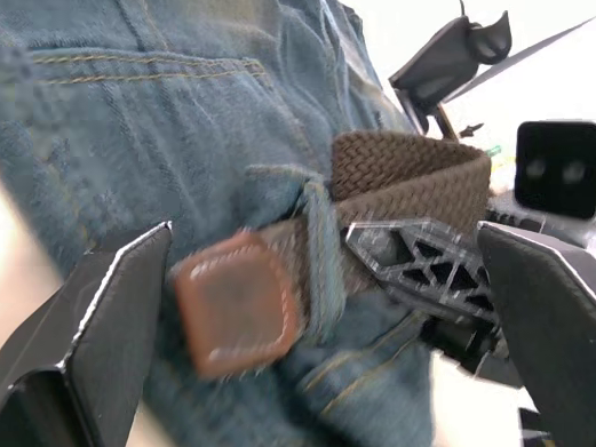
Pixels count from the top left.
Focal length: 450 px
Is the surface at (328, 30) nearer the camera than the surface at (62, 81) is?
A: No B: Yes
A: No

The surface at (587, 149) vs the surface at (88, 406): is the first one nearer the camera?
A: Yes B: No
B: No

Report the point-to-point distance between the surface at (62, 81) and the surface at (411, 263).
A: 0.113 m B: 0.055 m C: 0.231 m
A: 0.113 m

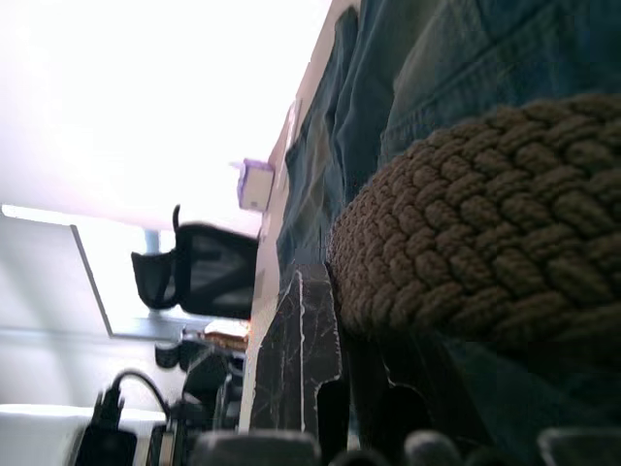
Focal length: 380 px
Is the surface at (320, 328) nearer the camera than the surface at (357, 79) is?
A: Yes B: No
A: Yes

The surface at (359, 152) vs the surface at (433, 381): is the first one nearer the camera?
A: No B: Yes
A: No

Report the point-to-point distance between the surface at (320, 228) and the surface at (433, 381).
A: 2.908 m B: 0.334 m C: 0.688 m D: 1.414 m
B: 0.334 m

